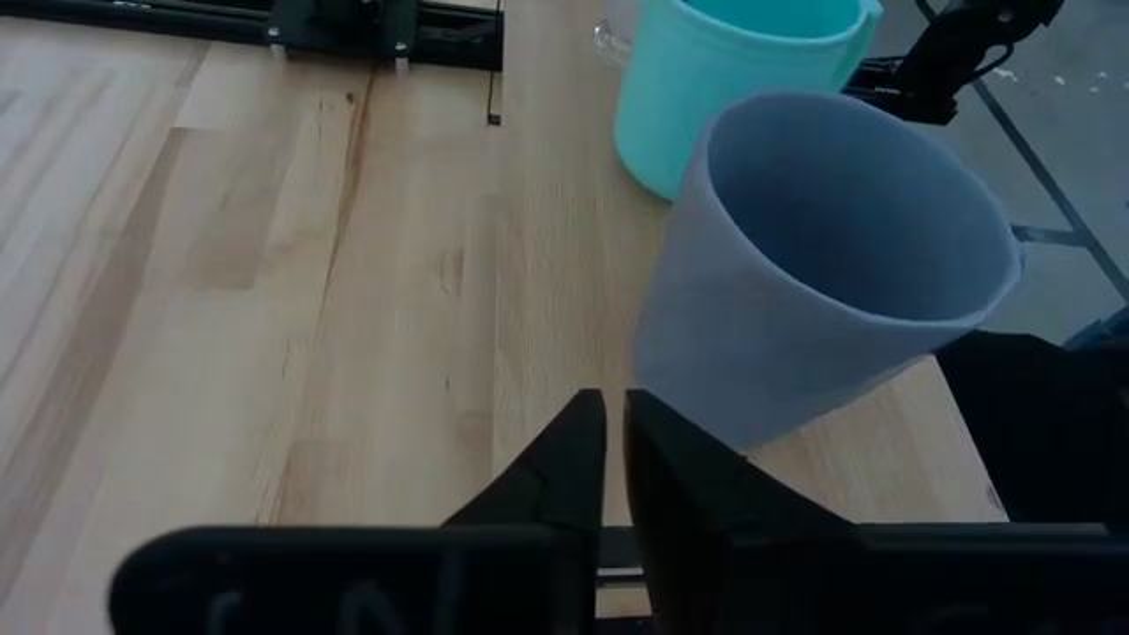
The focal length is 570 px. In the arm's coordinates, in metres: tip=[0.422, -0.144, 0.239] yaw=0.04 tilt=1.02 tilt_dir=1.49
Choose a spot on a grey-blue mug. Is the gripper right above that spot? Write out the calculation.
Grey-blue mug: at (819, 265)
Spot straight below the gripper: below the picture
Error right in the picture ~ 0.083 m
Error up in the picture ~ 0.085 m
Picture right, in the arm's axes = (cos(yaw), sin(yaw)) = (cos(0.04), sin(0.04)) = (0.999, 0.040)
Picture up, in the arm's axes = (-sin(yaw), cos(yaw)) = (-0.040, 0.999)
Move = error right * picture right + error up * picture up = 0.083 * (0.999, 0.040) + 0.085 * (-0.040, 0.999) = (0.080, 0.088) m
Goal = tip + move = (0.422, -0.144) + (0.080, 0.088) = (0.502, -0.056) m
Length of the move = sqrt(0.080**2 + 0.088**2) = 0.119 m
Lined up (within 0.02 m)? 0.119 >= 0.02, so no
